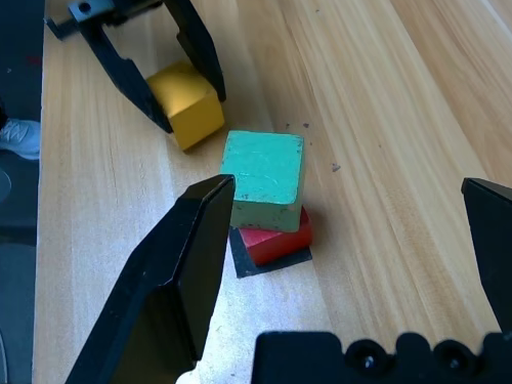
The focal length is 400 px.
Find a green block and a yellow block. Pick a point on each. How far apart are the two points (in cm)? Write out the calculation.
Green block: pixel (264, 163), depth ~ 21.5 cm
Yellow block: pixel (187, 98), depth ~ 28.0 cm
Difference across the image ~ 7.7 cm
Depth difference = 28.0 - 21.5 = 6.5 cm
Total distance = sqrt(difference across the image**2 + depth difference**2) = sqrt(7.7**2 + 6.5**2) = 10.1 cm
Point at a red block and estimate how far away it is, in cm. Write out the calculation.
Pixel: (266, 247)
Edges: (246, 248), (310, 226)
Size in the image = sqrt((310 - 246)**2 + (248 - 226)**2) = 68 px
Actual size ~ 3.9 cm
Distance from the camera = focal length * actual size / size in the image = 400 * 3.9 / 68 = 22.9 cm
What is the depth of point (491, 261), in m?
0.11
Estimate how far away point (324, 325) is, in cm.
23.9
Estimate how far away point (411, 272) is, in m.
0.25
